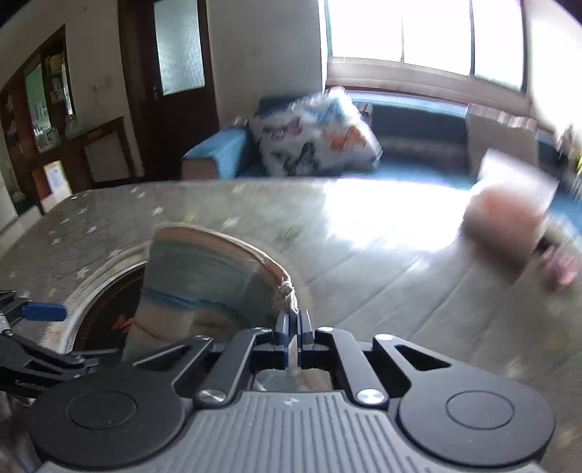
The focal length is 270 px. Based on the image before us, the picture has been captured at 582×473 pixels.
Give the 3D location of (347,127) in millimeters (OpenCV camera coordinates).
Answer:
(296, -656, 1301)

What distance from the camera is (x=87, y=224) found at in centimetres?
41.3

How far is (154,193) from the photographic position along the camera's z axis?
0.49 metres

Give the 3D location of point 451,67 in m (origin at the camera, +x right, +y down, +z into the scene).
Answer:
(1.465, -1.677, 1.707)

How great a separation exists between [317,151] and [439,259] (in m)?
1.13

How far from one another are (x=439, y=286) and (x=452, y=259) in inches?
2.12

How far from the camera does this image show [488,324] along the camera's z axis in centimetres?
20.4

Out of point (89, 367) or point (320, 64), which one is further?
point (320, 64)

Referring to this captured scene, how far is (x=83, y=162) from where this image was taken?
2.08 metres

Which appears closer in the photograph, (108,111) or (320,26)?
(320,26)

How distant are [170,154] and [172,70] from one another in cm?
80.0

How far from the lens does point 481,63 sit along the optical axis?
1.57 m

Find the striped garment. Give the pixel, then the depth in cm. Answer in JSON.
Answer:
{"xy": [204, 291], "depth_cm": 14.6}

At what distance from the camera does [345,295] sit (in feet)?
0.83

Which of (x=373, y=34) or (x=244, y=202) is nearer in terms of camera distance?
(x=244, y=202)

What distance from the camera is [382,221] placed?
1.159 feet

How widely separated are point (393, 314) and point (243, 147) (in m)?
1.33

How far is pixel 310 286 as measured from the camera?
0.27 metres
